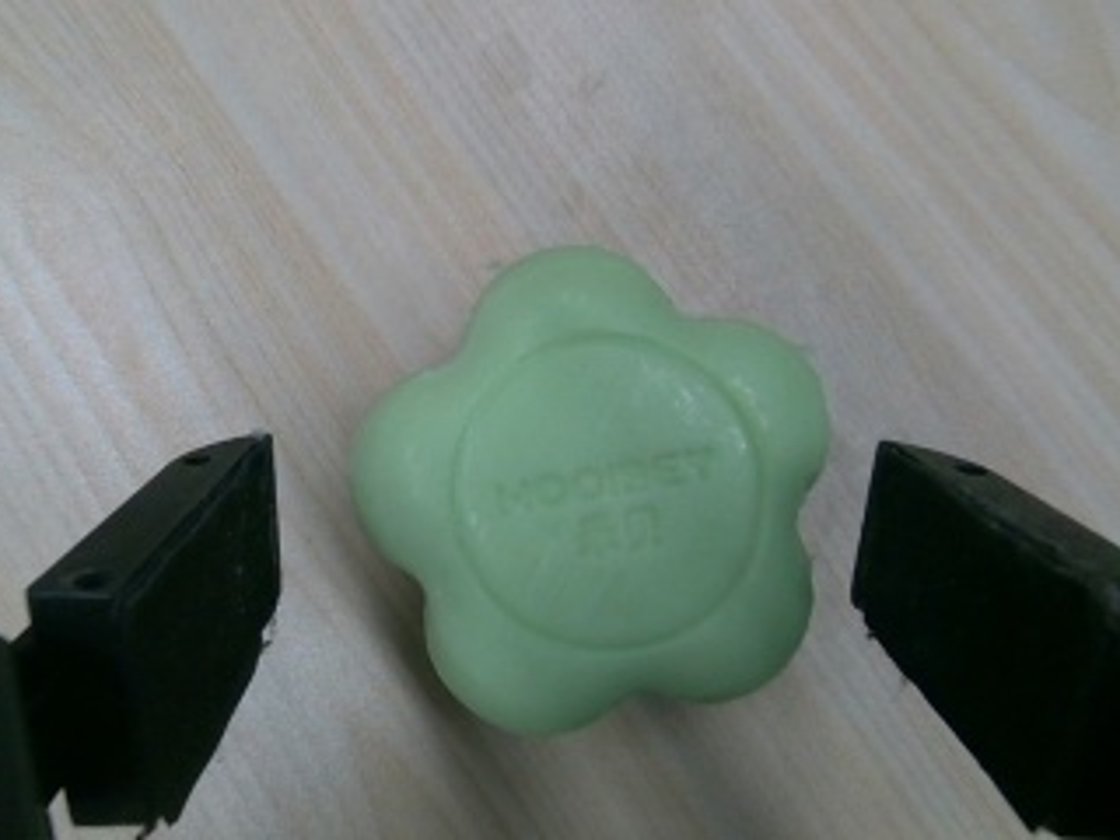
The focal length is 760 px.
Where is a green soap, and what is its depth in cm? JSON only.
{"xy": [589, 463], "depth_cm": 9.5}
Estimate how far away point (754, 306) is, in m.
0.133
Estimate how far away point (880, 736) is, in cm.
13.0
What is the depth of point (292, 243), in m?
0.131
